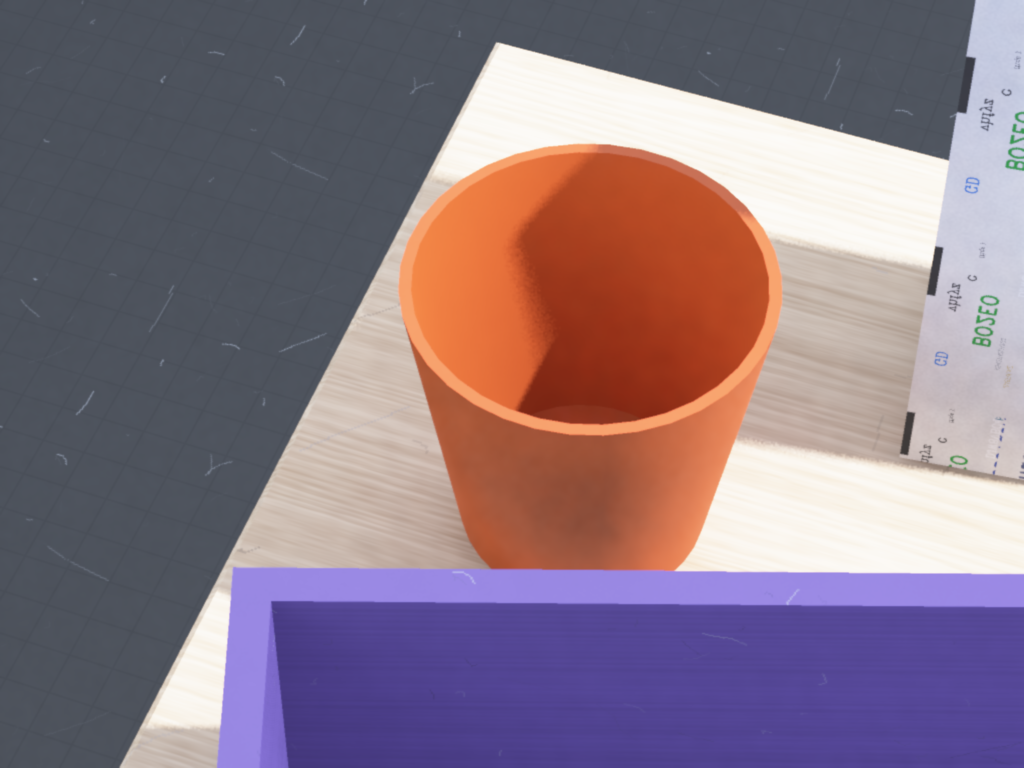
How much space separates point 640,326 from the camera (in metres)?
0.78

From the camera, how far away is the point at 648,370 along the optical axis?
0.79 m

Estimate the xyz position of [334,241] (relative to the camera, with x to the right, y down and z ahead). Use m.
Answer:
(-0.097, -0.078, 1.665)

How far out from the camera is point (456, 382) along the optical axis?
70.0cm

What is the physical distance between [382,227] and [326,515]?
89.6cm

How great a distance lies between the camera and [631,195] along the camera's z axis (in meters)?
0.75

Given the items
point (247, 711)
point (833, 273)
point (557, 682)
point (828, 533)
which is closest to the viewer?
point (247, 711)

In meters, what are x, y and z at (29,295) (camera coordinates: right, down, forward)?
(-0.259, -0.048, 1.640)

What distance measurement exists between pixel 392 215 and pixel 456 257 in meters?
0.93

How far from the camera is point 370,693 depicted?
705 millimetres

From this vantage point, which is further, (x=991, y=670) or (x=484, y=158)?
(x=484, y=158)

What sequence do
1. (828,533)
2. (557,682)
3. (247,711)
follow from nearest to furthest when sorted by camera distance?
(247,711), (557,682), (828,533)

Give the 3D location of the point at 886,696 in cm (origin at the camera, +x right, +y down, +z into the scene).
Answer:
(8.6, 7.2, 70.4)

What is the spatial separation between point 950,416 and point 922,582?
106 mm

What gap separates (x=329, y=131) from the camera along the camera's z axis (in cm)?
171.7

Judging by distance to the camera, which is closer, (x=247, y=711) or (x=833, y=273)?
(x=247, y=711)

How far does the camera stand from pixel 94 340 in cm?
162.1

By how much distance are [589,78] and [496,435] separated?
20.6 cm

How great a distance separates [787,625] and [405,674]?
8.8 cm

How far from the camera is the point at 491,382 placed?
2.565ft

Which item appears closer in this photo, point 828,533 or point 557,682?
point 557,682

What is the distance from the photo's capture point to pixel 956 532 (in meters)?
0.78

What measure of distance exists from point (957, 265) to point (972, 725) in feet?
0.36
